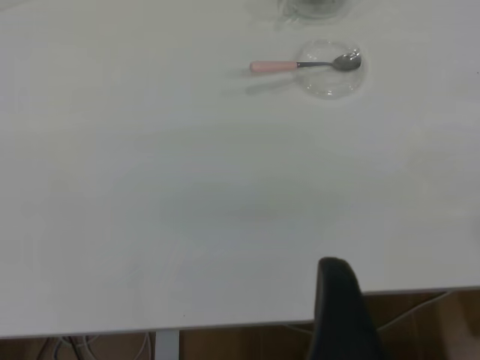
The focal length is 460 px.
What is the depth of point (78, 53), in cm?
58.7
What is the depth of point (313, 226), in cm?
48.3
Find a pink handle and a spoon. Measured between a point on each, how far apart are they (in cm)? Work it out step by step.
Pink handle: pixel (257, 67), depth ~ 56.4 cm
Spoon: pixel (349, 61), depth ~ 57.1 cm
Difference across the image ~ 11.3 cm
Depth difference = 57.1 - 56.4 = 0.7 cm
Total distance = sqrt(difference across the image**2 + depth difference**2) = sqrt(11.3**2 + 0.7**2) = 11.3 cm
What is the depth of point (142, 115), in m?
0.546
